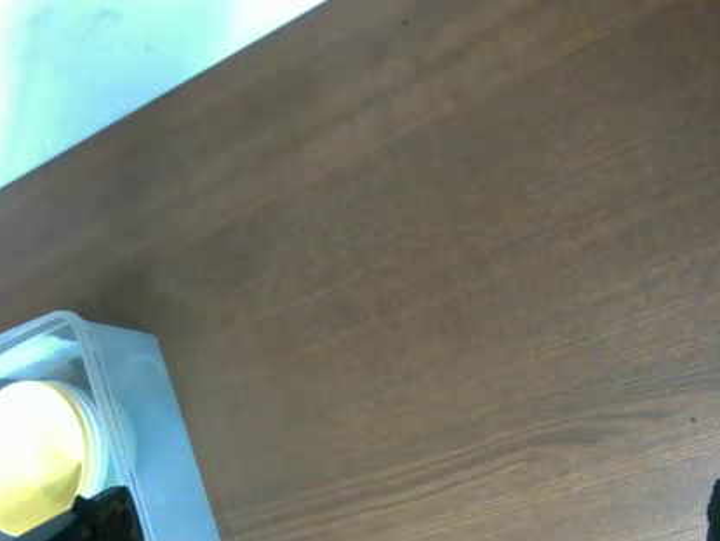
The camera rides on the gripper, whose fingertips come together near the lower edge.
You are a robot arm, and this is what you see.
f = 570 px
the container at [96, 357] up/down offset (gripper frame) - Down: 5in
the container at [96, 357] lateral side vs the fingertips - Left
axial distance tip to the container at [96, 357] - 11in
